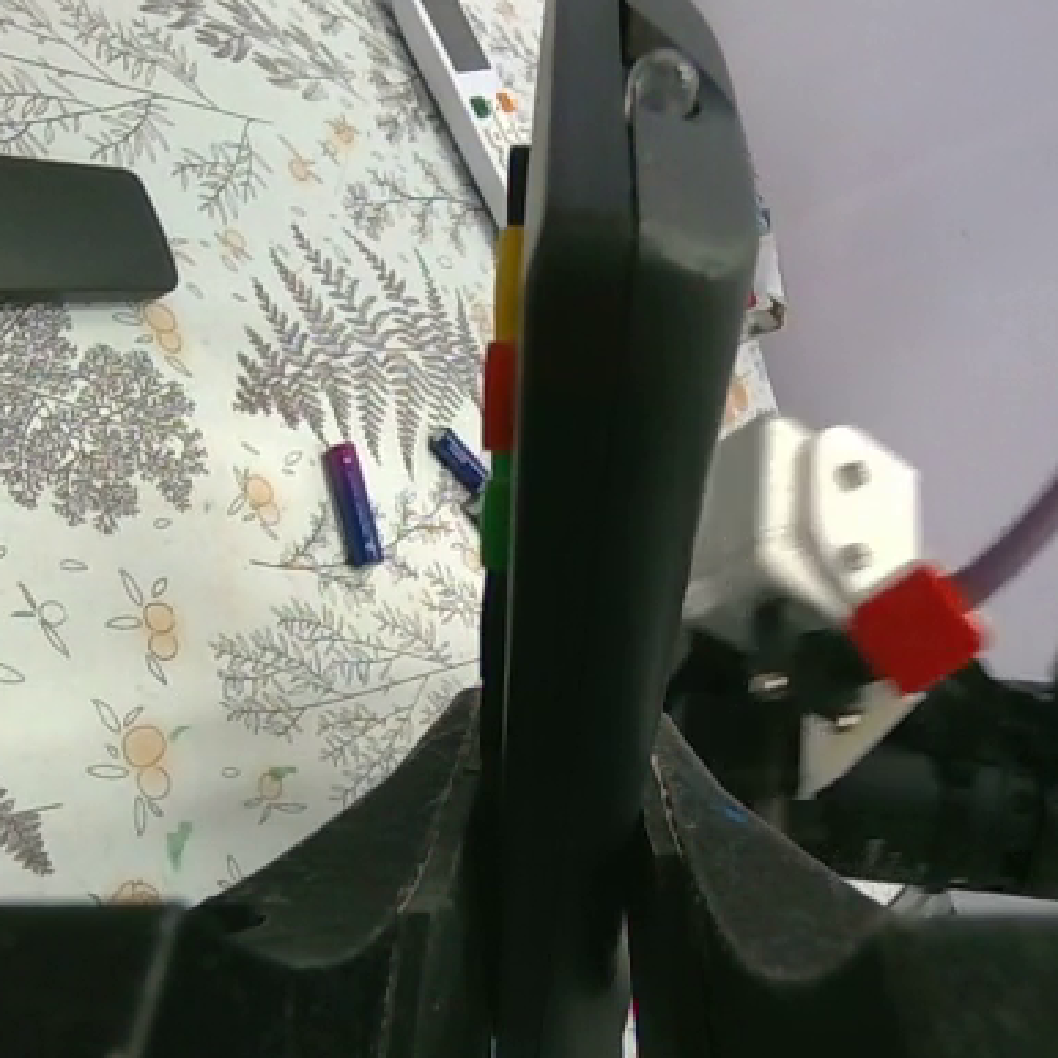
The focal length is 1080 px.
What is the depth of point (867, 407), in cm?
80.7
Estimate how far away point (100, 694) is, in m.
0.275
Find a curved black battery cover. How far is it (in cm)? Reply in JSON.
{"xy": [640, 239], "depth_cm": 5.4}
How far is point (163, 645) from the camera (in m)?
0.296
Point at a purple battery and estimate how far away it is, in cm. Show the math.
Pixel: (341, 464)
Endpoints: (336, 445), (368, 564)
Span in the image = √((368 − 336)² + (564 − 445)²) = 123 px
Real span ≈ 4.2 cm
Distance = focal length × real span ÷ span in the image = 1080 × 4.2 ÷ 123 = 36.9 cm
